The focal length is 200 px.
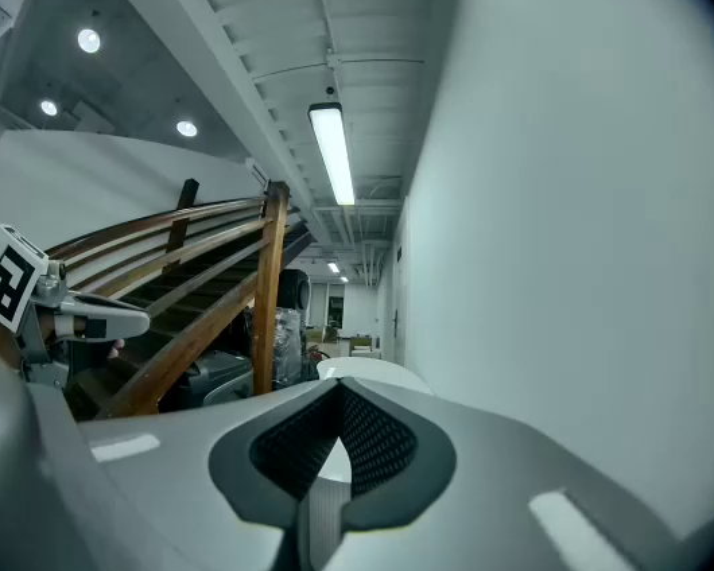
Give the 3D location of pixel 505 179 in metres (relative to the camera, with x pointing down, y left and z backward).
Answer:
(-0.248, -0.356, -0.397)

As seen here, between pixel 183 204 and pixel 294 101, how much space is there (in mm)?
1776

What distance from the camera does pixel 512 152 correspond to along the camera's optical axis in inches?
13.87

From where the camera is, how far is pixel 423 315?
3.795ft

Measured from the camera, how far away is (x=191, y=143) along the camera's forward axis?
1914mm

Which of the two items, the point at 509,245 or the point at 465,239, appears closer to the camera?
the point at 509,245

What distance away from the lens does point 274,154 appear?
1.356m

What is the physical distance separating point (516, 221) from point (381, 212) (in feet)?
6.585

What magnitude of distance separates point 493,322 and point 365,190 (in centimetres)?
210.2

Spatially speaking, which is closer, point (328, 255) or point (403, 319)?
point (403, 319)

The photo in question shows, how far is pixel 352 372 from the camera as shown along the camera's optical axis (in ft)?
3.727

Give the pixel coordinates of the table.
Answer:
(369, 376)

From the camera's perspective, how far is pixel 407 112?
1.169m

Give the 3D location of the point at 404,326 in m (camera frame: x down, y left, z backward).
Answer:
(0.348, -0.407, -1.702)

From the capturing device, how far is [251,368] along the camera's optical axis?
128.2cm

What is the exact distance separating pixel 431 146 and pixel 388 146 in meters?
0.750

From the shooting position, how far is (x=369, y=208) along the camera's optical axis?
2192 mm

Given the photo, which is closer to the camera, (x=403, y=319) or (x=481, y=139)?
(x=481, y=139)
